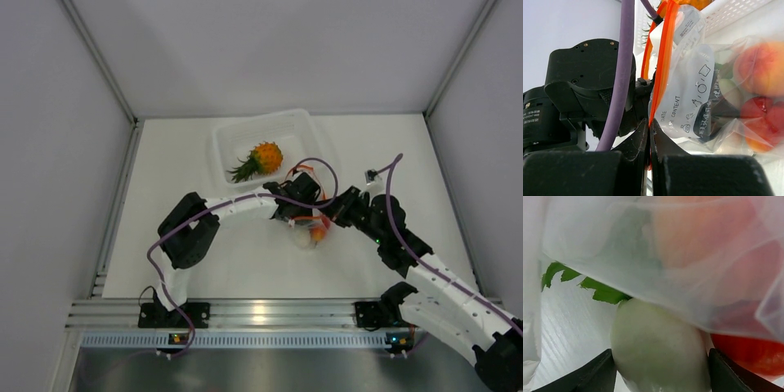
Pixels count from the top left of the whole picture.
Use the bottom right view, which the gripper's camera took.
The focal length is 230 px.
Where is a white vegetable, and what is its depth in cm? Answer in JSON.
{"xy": [658, 340], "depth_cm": 11.4}
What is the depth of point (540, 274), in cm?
14.2
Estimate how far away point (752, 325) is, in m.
0.160
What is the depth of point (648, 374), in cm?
11.9
